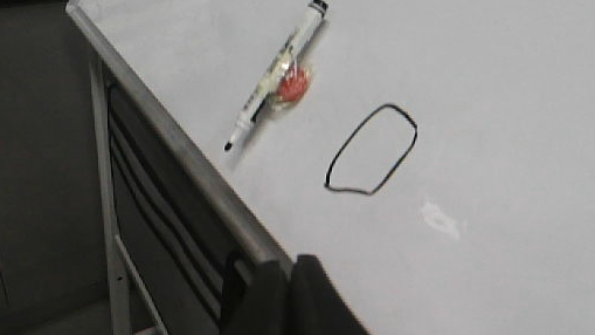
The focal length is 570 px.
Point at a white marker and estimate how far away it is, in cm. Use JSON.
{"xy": [312, 20], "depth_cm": 43.1}
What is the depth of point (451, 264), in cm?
31.5
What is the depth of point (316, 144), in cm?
41.1
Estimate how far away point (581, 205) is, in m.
0.283
